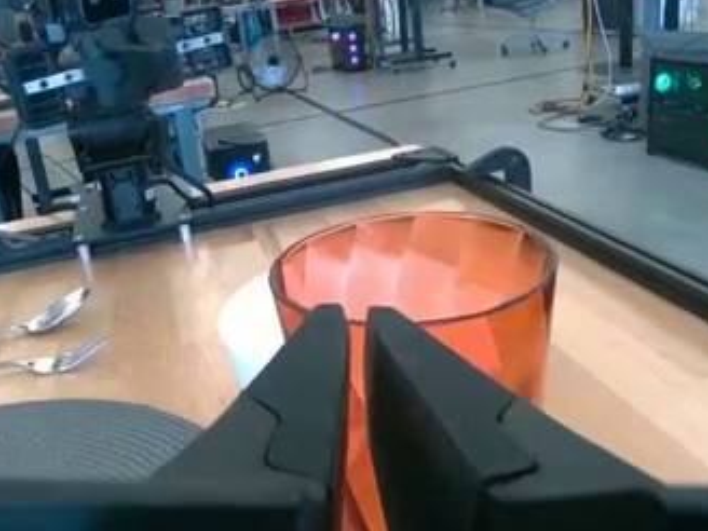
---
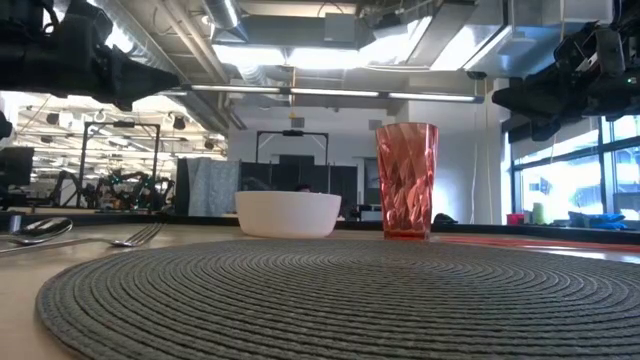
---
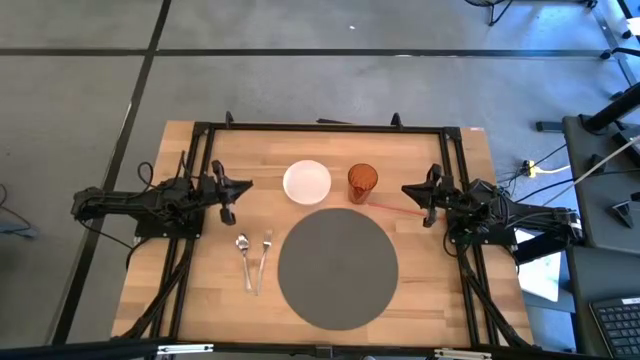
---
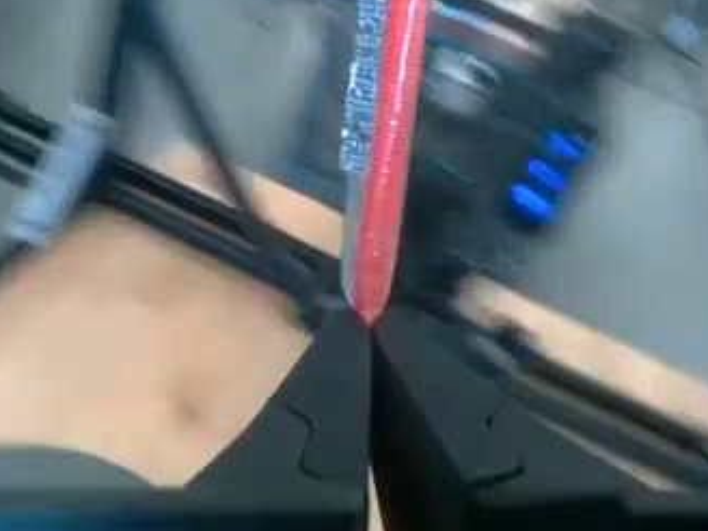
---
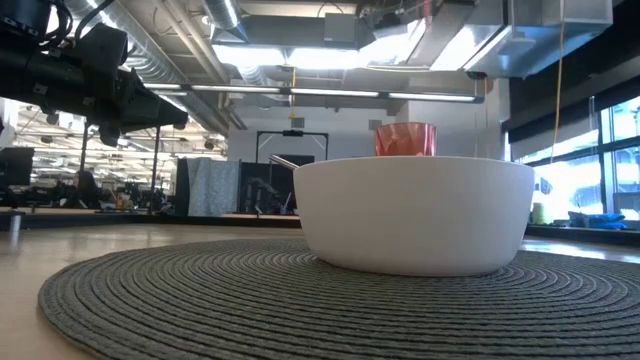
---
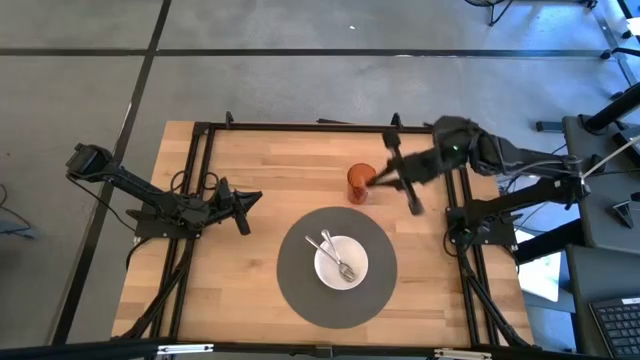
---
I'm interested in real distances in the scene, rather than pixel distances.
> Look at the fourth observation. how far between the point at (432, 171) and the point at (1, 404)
Around 17.3 inches.
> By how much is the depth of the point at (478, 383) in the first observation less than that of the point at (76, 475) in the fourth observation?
18.3 inches.
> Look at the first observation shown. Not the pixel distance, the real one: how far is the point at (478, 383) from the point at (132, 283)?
Around 25.8 inches.
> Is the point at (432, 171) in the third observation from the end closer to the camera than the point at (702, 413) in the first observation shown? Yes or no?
No.
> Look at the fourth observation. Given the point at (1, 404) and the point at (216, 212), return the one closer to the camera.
The point at (1, 404).
